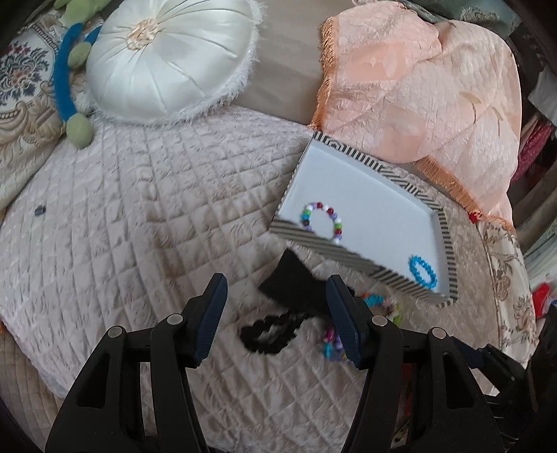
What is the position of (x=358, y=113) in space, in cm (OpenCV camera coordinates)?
(17.9, -25.0, 39.6)

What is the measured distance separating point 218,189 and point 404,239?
0.317m

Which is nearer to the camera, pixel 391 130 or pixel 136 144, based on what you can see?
pixel 136 144

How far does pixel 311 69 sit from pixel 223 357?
1.751ft

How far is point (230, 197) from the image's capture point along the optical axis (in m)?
0.287

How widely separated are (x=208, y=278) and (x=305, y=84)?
44.9cm

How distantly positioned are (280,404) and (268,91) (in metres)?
0.574

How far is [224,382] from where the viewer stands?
0.161m

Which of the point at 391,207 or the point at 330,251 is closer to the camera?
the point at 330,251

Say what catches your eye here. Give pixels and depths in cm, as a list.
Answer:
- quilted bed (139, 208): 23.4 cm

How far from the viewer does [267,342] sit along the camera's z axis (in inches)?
7.34

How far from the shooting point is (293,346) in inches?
7.72

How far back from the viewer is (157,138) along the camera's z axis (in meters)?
0.314

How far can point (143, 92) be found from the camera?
265mm

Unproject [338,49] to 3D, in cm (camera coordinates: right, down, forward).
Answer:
(13.5, -38.2, 32.5)

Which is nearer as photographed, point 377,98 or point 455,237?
point 377,98

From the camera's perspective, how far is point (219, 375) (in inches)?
6.44

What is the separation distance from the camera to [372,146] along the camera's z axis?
0.446 m
